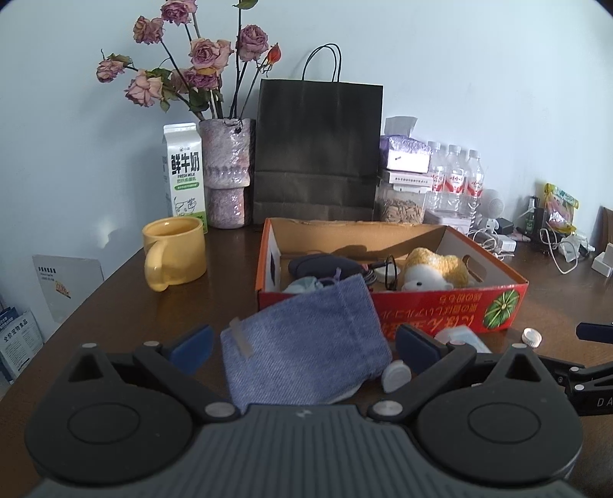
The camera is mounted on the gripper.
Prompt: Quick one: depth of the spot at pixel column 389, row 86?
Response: Around 22.8in.

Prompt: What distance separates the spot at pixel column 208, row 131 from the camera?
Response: Around 20.4in.

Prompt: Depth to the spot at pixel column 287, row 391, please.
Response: Around 8.4in.

